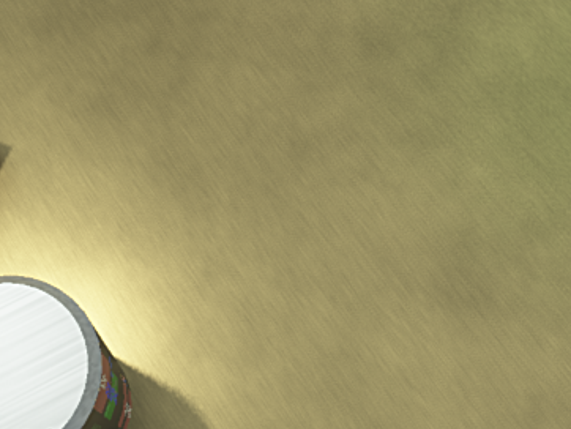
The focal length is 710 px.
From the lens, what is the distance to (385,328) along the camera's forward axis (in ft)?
1.208

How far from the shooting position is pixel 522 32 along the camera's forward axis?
445mm

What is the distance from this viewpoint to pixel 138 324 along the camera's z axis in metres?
0.353

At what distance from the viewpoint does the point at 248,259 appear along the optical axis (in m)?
0.373

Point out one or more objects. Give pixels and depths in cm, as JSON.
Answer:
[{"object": "can", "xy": [13, 377], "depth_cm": 22.1}]

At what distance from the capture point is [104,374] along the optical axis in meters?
0.237

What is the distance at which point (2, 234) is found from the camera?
36.1 cm

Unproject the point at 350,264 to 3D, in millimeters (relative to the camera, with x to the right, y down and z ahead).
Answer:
(34, 27, 379)

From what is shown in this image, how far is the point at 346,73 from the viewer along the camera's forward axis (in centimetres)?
42.1

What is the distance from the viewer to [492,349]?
1.217ft
